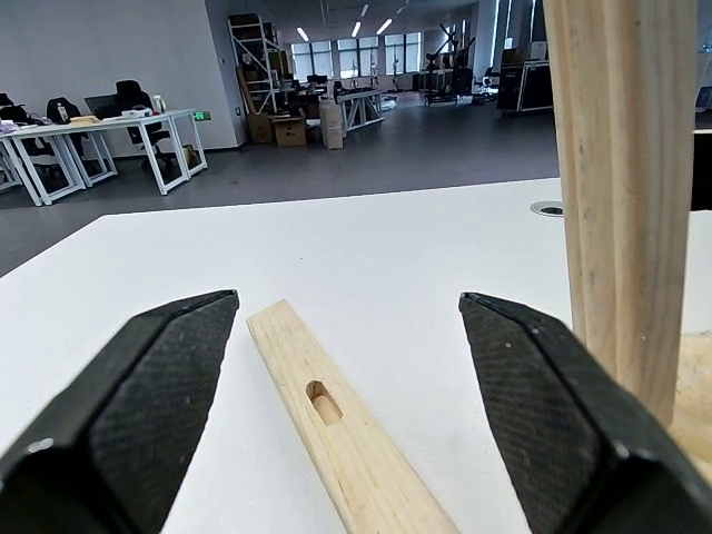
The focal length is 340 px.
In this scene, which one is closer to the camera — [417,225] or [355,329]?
[355,329]

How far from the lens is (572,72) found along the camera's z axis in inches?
4.03

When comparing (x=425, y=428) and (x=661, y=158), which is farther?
(x=425, y=428)

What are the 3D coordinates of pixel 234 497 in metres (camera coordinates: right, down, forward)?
(-0.059, 0.105, 0.167)

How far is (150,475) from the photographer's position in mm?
60

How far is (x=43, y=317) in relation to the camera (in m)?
0.318

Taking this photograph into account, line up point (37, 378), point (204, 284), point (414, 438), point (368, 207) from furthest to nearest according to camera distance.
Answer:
point (368, 207)
point (204, 284)
point (37, 378)
point (414, 438)

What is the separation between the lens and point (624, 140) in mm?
94

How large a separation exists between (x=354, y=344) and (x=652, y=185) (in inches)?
7.75

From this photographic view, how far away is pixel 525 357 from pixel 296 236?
0.395 metres

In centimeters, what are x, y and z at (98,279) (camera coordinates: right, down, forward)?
(-28.4, -0.5, 37.5)

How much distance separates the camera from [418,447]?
0.183 meters

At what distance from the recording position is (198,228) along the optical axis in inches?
18.98

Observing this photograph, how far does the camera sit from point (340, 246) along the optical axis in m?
0.402

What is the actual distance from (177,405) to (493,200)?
0.505 metres

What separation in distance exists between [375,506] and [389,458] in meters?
0.021

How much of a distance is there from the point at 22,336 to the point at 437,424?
355mm

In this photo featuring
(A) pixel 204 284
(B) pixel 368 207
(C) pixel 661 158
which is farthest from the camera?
(B) pixel 368 207

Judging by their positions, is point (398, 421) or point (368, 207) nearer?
point (398, 421)

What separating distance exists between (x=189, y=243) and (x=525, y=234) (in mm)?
418

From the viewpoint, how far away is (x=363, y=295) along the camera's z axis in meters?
0.314

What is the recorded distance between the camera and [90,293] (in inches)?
13.84

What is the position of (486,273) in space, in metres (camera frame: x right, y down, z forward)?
(0.129, -0.011, 0.330)
